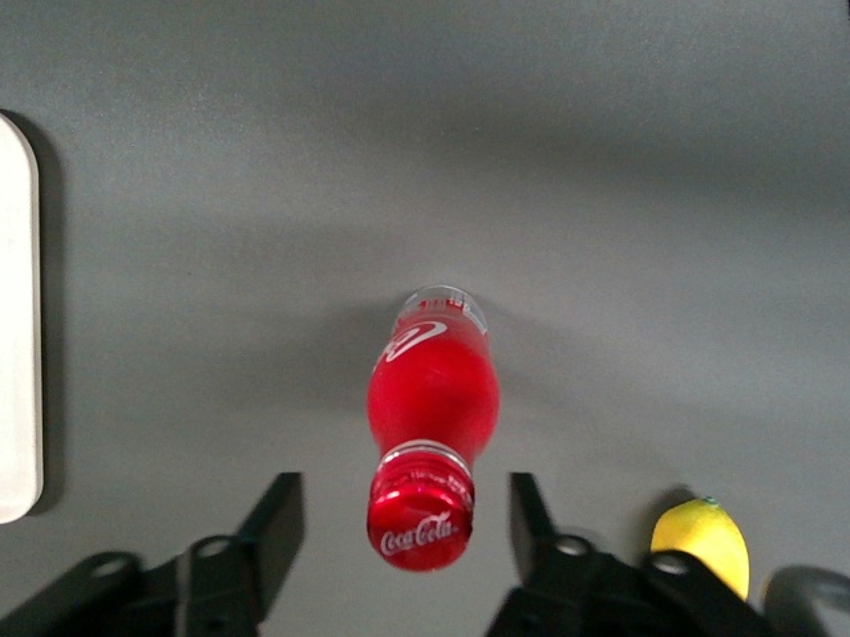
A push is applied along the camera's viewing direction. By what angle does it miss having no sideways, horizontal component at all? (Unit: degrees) 14°
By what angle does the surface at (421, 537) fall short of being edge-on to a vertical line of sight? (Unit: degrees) 85°
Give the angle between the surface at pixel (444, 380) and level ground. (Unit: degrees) 58°
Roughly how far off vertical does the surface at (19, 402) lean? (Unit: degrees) 87°
